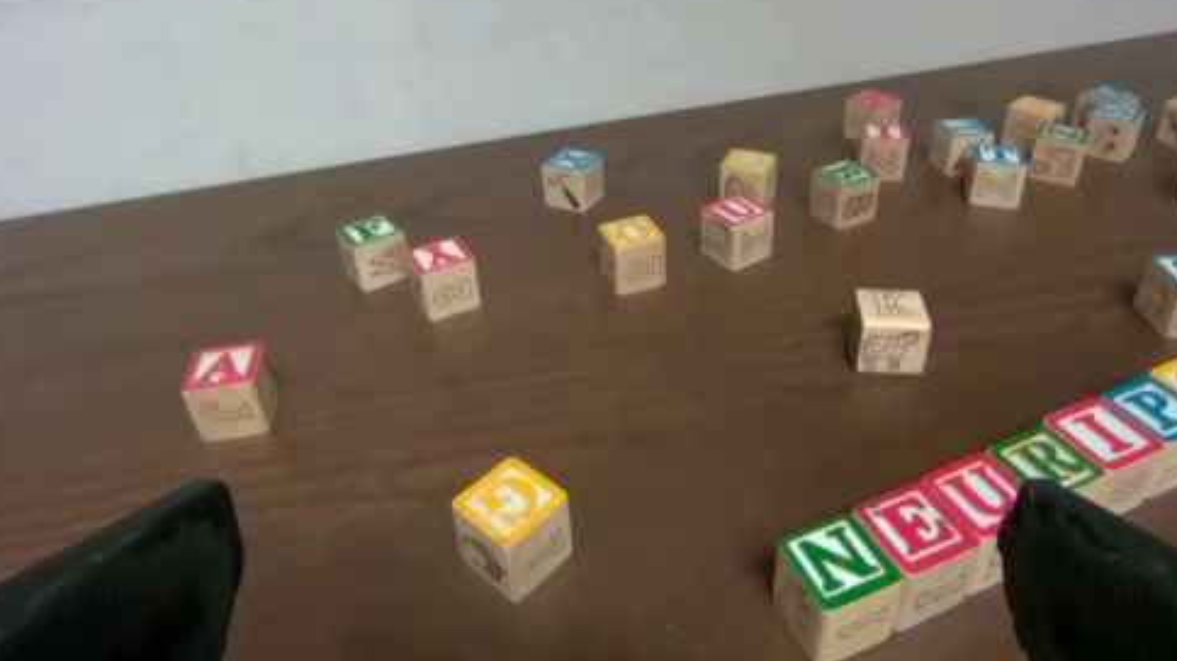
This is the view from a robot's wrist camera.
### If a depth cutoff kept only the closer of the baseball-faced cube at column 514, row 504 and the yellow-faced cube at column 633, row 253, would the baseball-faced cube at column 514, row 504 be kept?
yes

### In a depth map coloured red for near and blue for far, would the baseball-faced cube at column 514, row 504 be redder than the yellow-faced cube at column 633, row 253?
yes

